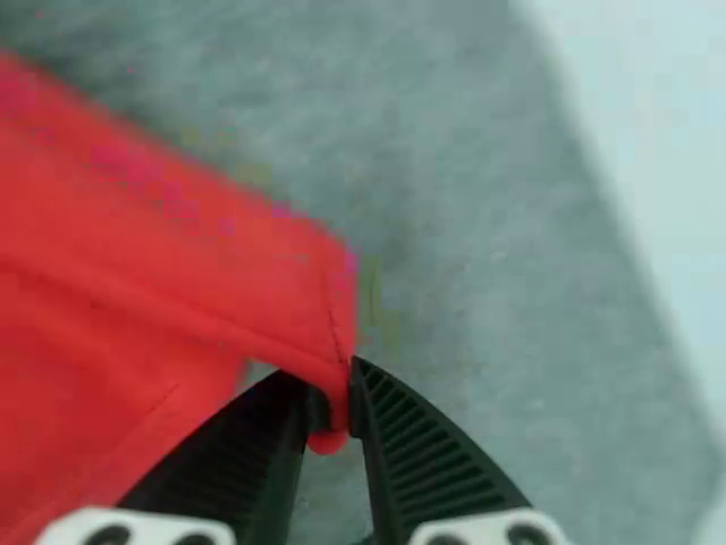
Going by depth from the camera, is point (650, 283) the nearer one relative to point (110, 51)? nope
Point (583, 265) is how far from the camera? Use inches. 12.4 inches
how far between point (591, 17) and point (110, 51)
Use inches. 8.9 inches
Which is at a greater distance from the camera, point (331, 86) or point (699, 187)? point (699, 187)
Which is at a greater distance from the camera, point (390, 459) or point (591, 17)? point (591, 17)
